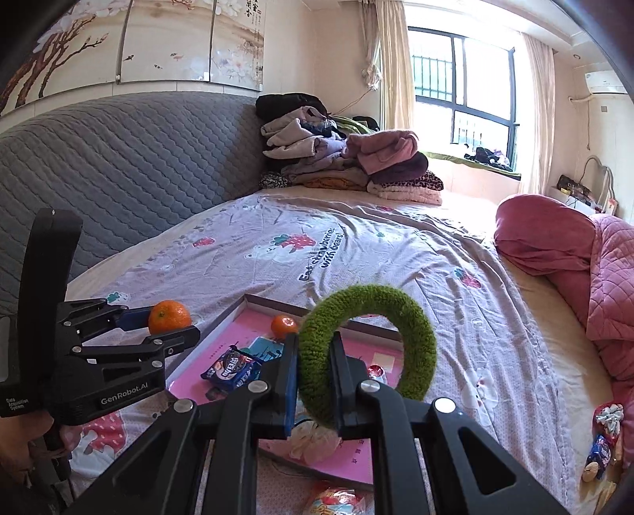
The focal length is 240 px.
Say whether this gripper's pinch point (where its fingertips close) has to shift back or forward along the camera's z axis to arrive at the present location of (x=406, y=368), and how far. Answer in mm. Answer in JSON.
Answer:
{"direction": "back", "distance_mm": 25}

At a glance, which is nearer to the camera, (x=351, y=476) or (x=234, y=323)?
(x=351, y=476)

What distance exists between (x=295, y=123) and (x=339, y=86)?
1583 millimetres

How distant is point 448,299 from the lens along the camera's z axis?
1.435ft

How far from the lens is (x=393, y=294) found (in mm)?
118

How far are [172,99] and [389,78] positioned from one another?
2126mm

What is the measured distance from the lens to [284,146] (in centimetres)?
116.9

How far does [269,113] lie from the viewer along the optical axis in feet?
3.887

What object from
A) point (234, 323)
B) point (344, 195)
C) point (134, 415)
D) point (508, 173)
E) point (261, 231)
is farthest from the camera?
point (508, 173)

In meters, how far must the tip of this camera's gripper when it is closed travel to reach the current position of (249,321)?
0.294

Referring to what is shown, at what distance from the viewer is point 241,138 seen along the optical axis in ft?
3.628

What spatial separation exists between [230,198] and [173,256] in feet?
2.038

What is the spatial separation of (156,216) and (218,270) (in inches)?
18.59

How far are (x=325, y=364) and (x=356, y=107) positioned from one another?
9.040 feet

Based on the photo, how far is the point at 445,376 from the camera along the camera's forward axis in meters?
0.294

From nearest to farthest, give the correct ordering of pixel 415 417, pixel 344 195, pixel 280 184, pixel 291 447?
pixel 415 417 < pixel 291 447 < pixel 344 195 < pixel 280 184

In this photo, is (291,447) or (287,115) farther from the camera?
(287,115)

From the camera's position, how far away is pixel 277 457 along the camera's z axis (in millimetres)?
191

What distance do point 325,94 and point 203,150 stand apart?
195.7 cm

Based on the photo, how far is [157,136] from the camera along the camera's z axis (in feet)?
2.176

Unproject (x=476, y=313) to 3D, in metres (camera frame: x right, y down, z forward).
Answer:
(0.313, 0.070, 0.391)

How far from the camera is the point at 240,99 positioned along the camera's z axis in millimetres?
1070

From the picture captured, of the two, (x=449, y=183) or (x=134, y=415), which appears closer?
(x=134, y=415)

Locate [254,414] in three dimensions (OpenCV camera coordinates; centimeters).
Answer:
(-1.9, 4.3, 6.6)

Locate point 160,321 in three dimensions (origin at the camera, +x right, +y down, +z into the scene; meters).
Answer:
(-0.124, 0.036, 0.165)

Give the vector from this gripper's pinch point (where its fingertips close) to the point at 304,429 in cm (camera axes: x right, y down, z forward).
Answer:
(-1.1, 10.7, 6.8)

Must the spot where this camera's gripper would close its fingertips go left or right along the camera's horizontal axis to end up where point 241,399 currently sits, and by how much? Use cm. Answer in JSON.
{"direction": "left", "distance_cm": 2.5}
